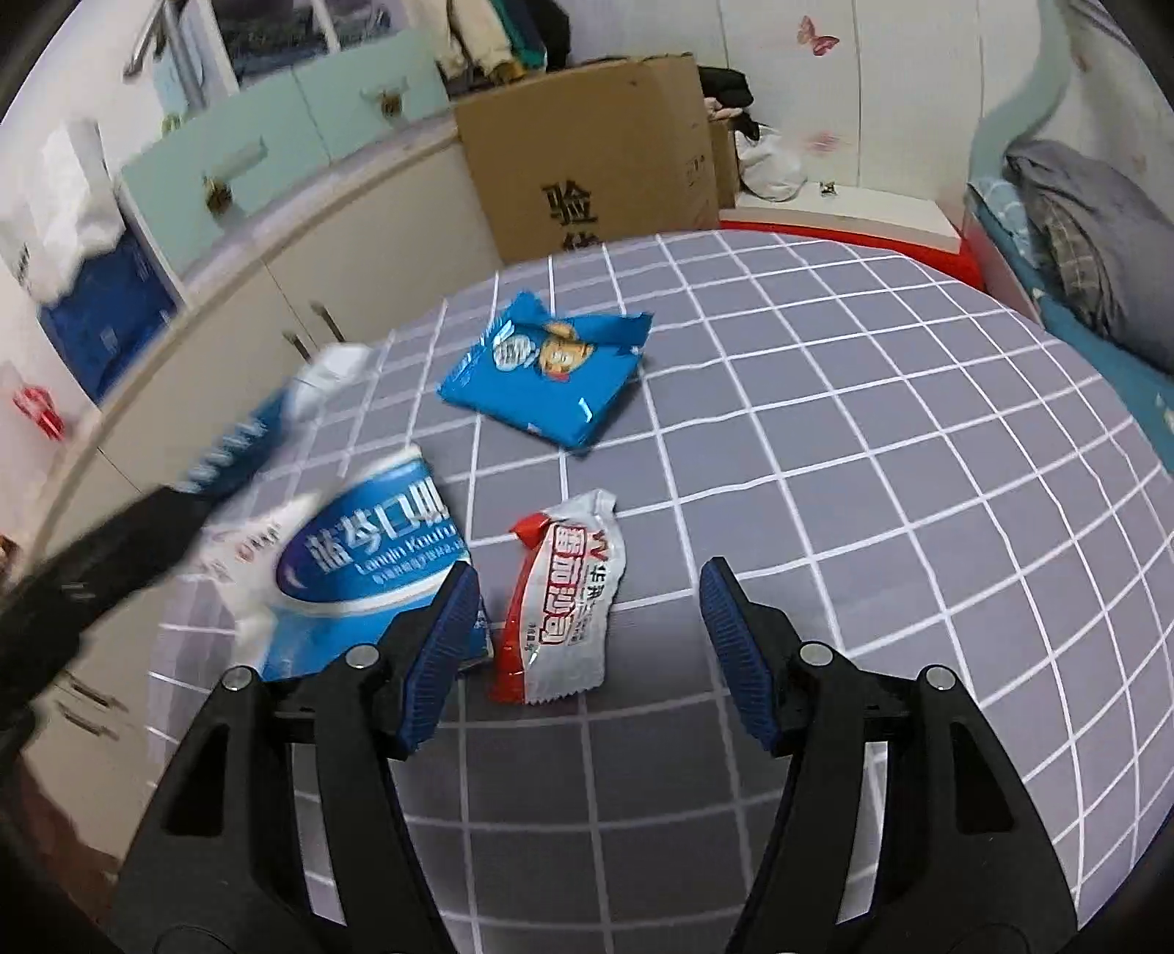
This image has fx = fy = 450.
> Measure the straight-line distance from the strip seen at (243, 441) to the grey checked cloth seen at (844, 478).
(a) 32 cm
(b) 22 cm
(a) 32 cm
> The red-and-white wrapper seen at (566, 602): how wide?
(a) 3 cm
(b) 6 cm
(a) 3 cm
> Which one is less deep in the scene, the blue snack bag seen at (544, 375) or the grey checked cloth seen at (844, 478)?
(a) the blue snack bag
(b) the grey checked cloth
(b) the grey checked cloth
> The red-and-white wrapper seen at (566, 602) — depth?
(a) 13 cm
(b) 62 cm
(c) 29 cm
(a) 13 cm
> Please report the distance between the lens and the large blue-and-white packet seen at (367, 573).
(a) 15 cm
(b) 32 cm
(a) 15 cm
